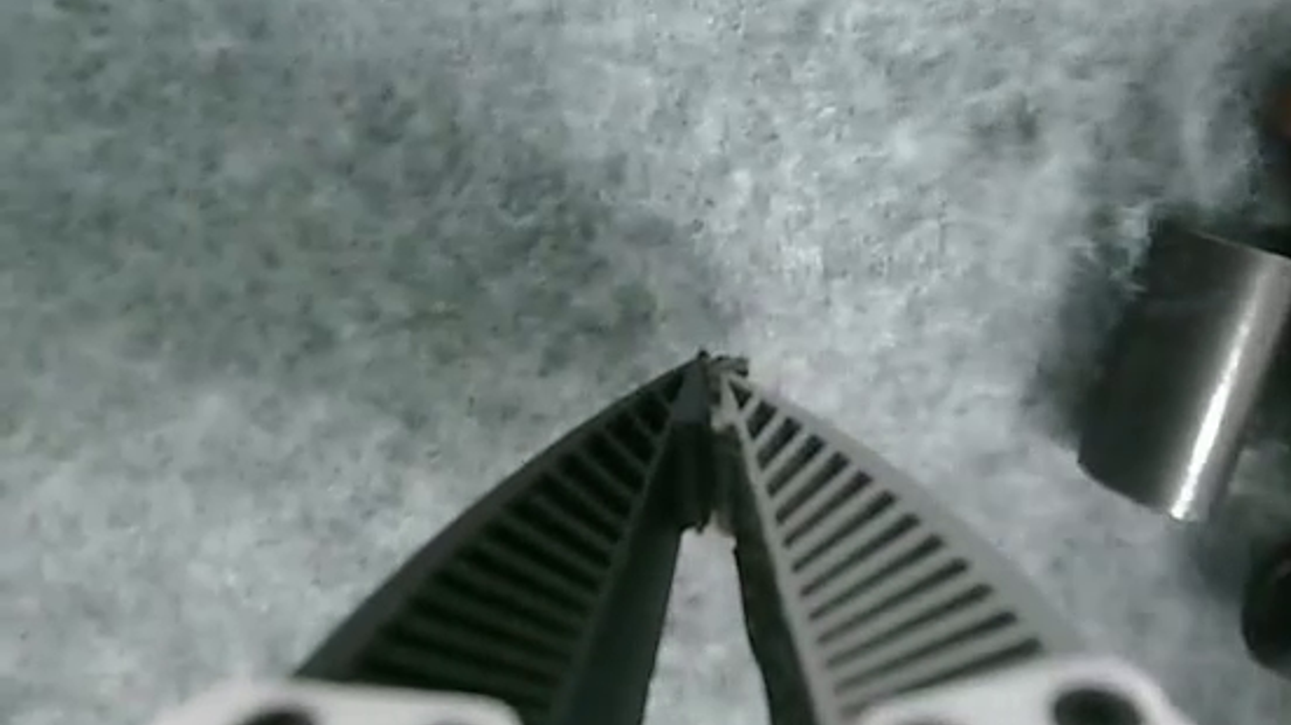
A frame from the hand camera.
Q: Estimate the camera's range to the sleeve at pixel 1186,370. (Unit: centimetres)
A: 12.6 cm
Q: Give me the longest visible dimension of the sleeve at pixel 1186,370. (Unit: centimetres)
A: 3.3 cm
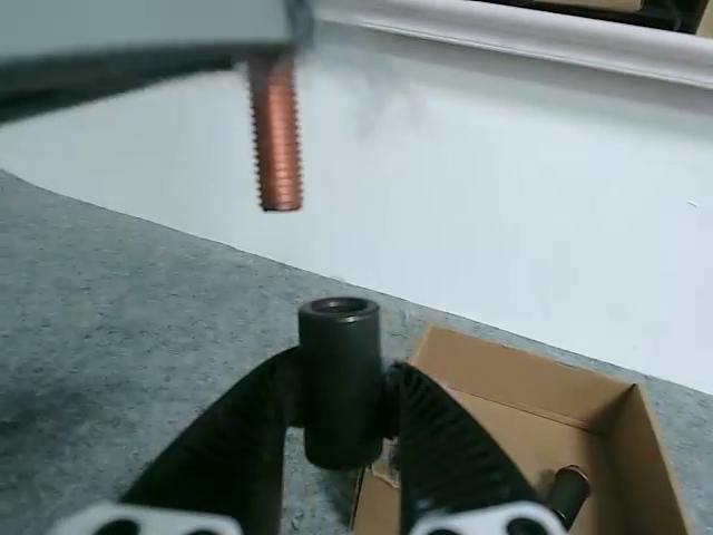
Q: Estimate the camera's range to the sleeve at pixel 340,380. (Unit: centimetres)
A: 11.6 cm
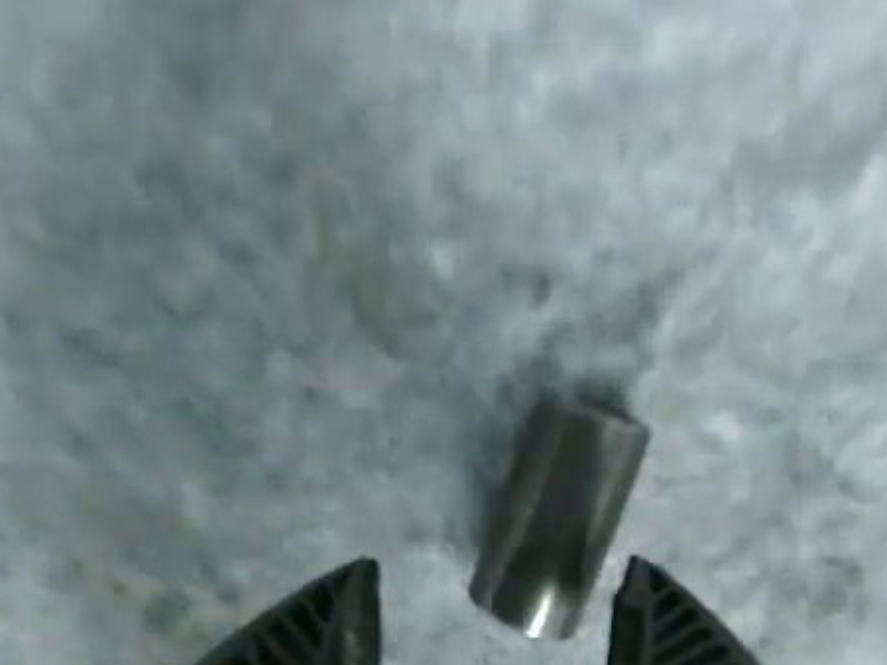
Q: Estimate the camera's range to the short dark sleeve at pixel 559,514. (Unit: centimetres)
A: 13.6 cm
